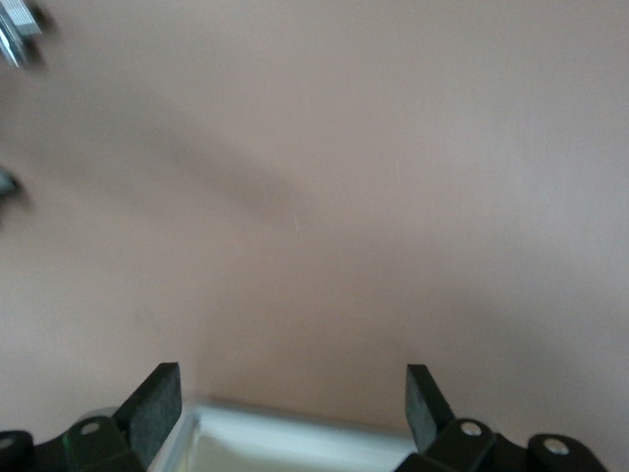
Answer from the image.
Input: Say the depth of the point at x=59, y=421. Round it.
Output: 43 cm
Input: Is the point at x=36, y=42 further back in the scene than the point at x=474, y=399? Return a boolean.
Output: False
Input: How far does the point at x=211, y=381 lie from the point of view of this shot? Round it.
Output: 40 cm
Input: How far is the point at x=81, y=344 from where the picture was taken? Round it.
Output: 39 cm
Input: does the point at x=459, y=366 exceed 20 cm in distance from the camera
Return a boolean.
Output: True
